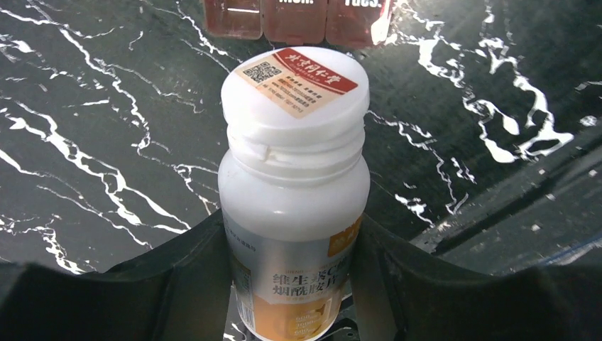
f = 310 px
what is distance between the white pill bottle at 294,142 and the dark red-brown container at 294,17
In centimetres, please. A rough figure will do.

9 cm

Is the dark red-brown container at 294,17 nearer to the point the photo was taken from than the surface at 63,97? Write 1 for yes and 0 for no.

1

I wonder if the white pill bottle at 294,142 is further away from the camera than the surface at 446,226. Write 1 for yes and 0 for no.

0

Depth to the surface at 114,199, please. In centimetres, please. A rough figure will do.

24 cm

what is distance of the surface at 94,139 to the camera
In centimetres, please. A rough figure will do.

21 cm

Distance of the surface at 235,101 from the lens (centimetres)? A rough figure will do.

8 cm

